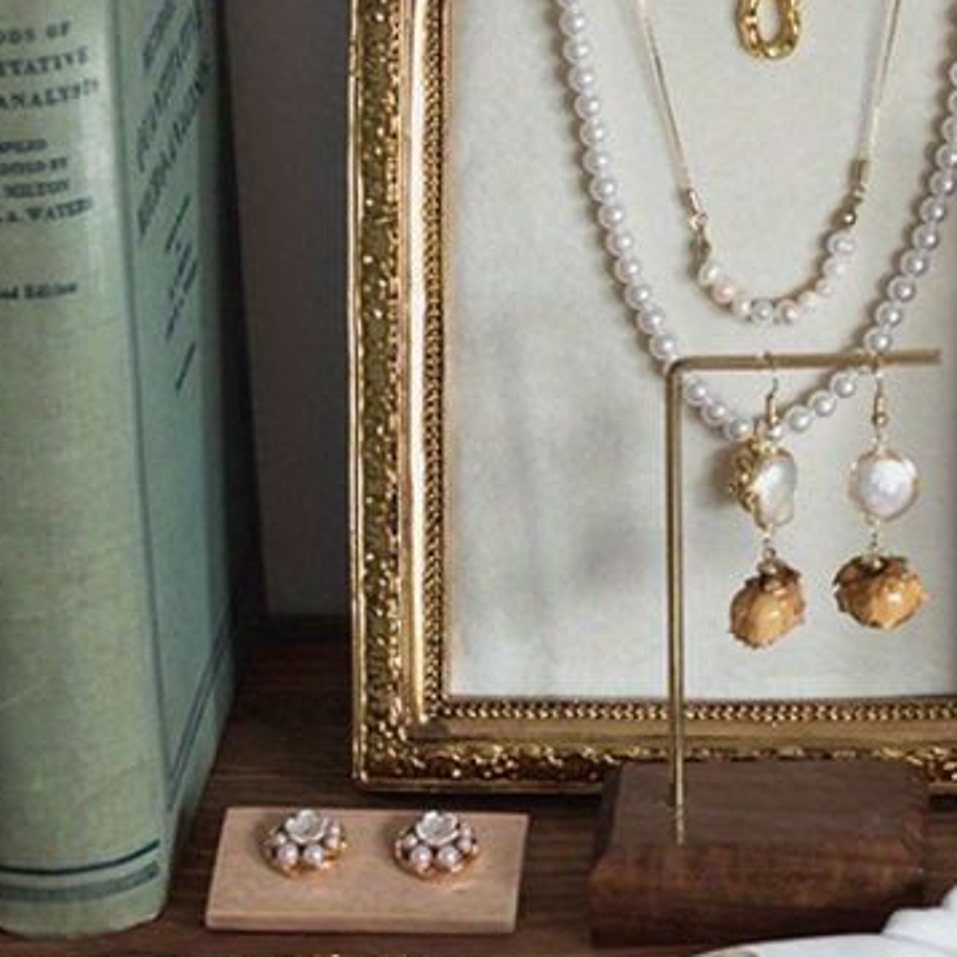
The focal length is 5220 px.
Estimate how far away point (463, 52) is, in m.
1.01
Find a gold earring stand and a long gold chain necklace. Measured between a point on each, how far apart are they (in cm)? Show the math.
Gold earring stand: pixel (749, 805), depth ≈ 97.5 cm
Long gold chain necklace: pixel (666, 102), depth ≈ 100.5 cm
Gap in the image plane ≈ 13.3 cm
Depth gap = 100.5 - 97.5 = 3.0 cm
Total distance = √(gap in the image plane² + depth gap²) = √(13.3² + 3.0²) = 13.6 cm
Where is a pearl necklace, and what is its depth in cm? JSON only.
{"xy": [600, 124], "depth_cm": 100.4}
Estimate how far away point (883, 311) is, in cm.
101.0
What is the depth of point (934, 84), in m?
1.01
